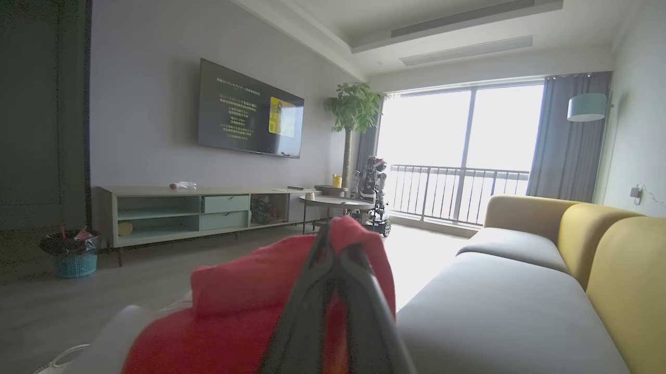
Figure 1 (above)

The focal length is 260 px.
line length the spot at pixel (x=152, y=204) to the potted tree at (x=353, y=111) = 2.63 m
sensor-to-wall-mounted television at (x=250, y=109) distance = 2.60 m
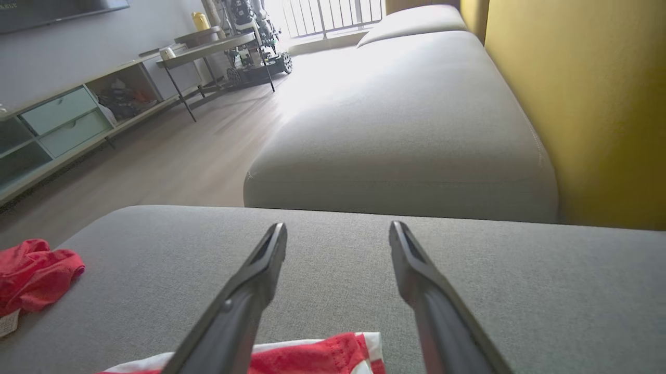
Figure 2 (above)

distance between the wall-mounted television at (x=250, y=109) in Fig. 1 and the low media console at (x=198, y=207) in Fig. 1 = 1.17 m
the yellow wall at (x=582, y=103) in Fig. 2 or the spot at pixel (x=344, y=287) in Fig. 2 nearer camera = the spot at pixel (x=344, y=287) in Fig. 2
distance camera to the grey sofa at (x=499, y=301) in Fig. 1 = 0.83 m
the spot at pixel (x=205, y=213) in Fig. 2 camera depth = 0.38 m
